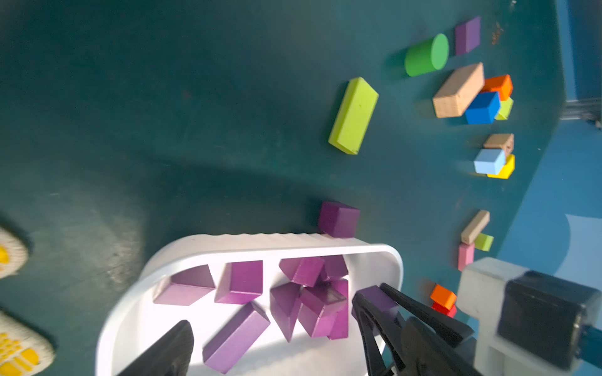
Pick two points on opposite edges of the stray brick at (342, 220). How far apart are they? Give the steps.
Physical size ≈ 3.9 cm
Edge pixels: (319, 216), (357, 224)
Size in the image = √((357 - 319)² + (224 - 216)²) = 39 px
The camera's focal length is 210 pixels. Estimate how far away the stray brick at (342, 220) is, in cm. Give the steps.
Distance from the camera = focal length · physical size / size in the image = 210 · 3.9 / 39 = 21.0 cm
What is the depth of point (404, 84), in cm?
24.4
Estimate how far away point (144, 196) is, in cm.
14.8
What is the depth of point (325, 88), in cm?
19.6
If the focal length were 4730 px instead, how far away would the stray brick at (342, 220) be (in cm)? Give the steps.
Distance from the camera = focal length · physical size / size in the image = 4730 · 3.9 / 39 = 473.0 cm
